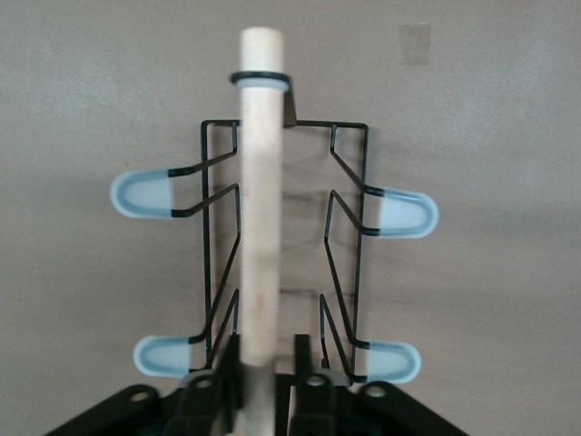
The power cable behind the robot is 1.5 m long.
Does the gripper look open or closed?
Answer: It's hard to tell, because only part of the black gripper is visible at the bottom edge and the pale rod covers its middle.
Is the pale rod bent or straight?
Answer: The pale rod is straight.
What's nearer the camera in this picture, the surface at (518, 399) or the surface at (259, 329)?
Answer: The surface at (259, 329).
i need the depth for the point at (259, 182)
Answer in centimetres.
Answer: 10 centimeters.
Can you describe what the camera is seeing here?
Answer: A black wire rack with light blue, rounded tips lies on a plain grey-beige surface. A pale, cylindrical rod runs lengthwise over the middle of it, with a black wire loop near its far end. Black gripper parts show along the bottom edge of the view.
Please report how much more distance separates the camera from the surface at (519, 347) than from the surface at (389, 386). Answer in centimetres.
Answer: 20 centimeters.
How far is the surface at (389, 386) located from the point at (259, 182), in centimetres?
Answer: 8 centimeters.
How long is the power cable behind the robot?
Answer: The power cable behind the robot is 1.5 m long.
